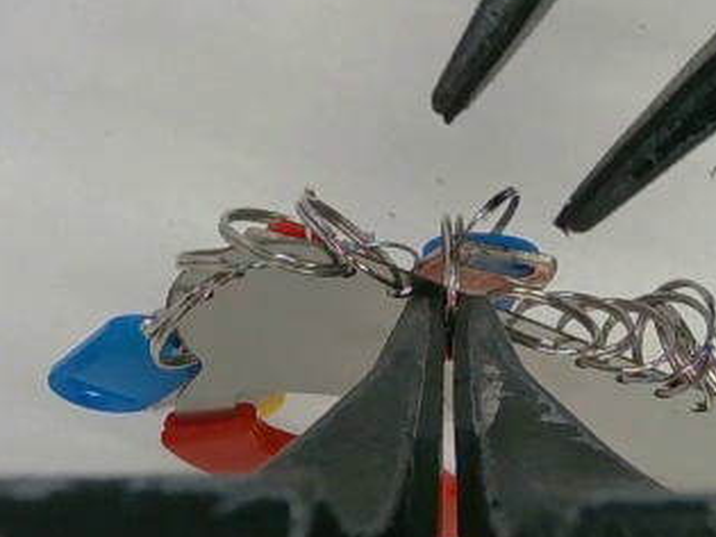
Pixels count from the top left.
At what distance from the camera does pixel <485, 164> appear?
About 29.1 centimetres.
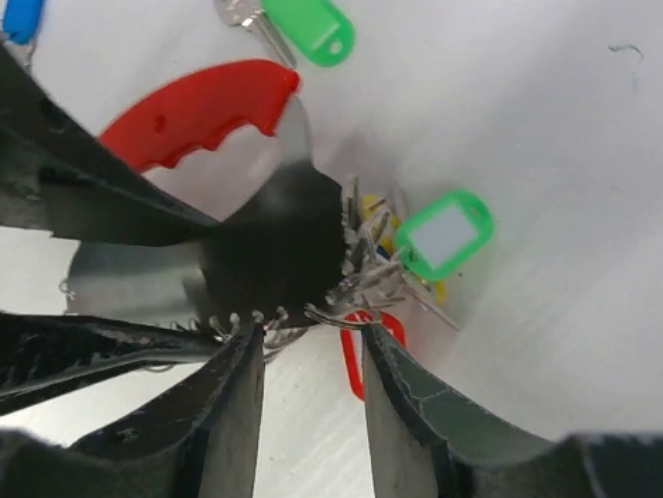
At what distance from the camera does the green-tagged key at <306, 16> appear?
About 22.4 centimetres.
